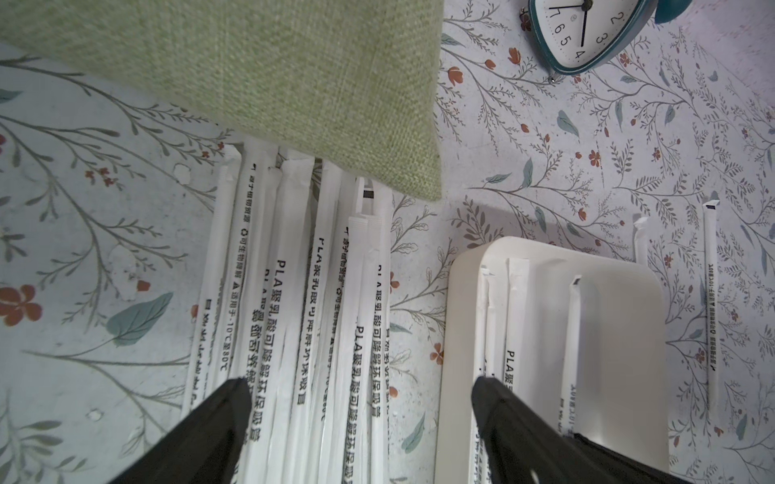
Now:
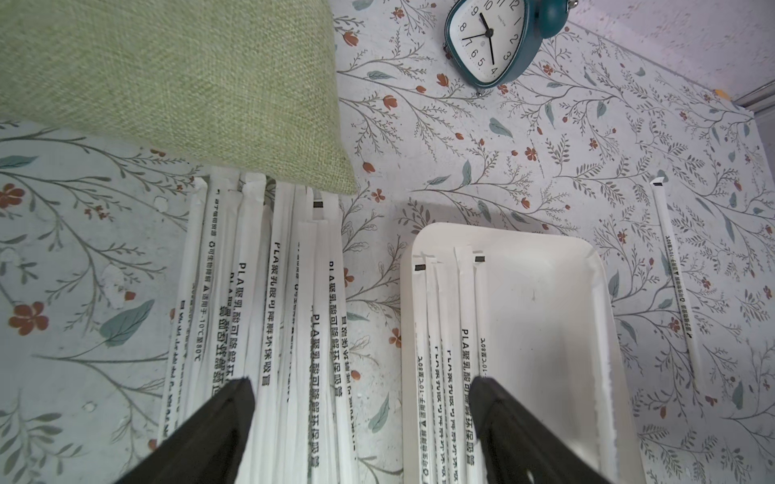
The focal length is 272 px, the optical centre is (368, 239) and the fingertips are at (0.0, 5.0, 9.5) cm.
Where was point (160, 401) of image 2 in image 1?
[179, 412]
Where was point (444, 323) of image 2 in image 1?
[492, 343]
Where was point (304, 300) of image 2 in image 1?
[349, 309]
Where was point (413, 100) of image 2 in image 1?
[480, 76]
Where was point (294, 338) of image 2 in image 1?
[334, 351]
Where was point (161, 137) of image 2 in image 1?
[205, 99]
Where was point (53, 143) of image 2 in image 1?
[41, 76]
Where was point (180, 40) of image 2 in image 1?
out of view
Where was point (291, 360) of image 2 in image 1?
[329, 375]
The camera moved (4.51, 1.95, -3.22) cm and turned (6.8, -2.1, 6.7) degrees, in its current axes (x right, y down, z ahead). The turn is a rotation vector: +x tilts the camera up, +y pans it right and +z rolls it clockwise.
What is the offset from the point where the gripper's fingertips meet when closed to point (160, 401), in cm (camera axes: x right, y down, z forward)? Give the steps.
Same point in image 1: (179, 412)
Lens distortion: small
With the camera's turn undone = (179, 412) rotated by (-6.8, 2.1, -6.7) degrees = (201, 479)
Disparity in y = 479 - 401 = 78 px
Pixels from centre = 479 - 239 = 240 px
Depth = (focal length * move down - pixels from centre * move ahead) / disparity = (272 * 1.95 - 240 * (-3.22)) / 78 = (530.4 - (-772.8)) / 78 = 1303.2 / 78 = 16.7 cm
Right of the camera: about -12.8 cm
Down from the camera: about 9.4 cm
From the fingertips = (right, down, depth) - fingertips = (-12.8, 9.4, 16.7) - (0.0, 5.0, 9.5) = (-12.8, 4.4, 7.2) cm
Would the fingertips close on that exact spot? no
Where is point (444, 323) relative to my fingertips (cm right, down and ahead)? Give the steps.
Same point in image 1: (492, 343)
Lens distortion: small
With the camera's turn undone = (492, 343) rotated by (-6.8, 2.1, -6.7) degrees = (525, 367)
Disparity in x = 525 - 444 = 81 px
Pixels from centre = 525 - 368 = 157 px
Depth = (focal length * move right - pixels from centre * move ahead) / disparity = (272 * 4.51 - 157 * (-3.22)) / 81 = (1226.72 - (-505.54)) / 81 = 1732.26 / 81 = 21.4 cm
Right of the camera: about 6.0 cm
Down from the camera: about 6.3 cm
From the fingertips = (right, down, depth) - fingertips = (6.0, 6.3, 21.4) - (0.0, 5.0, 9.5) = (6.0, 1.3, 11.9) cm
Would the fingertips close on that exact spot? no
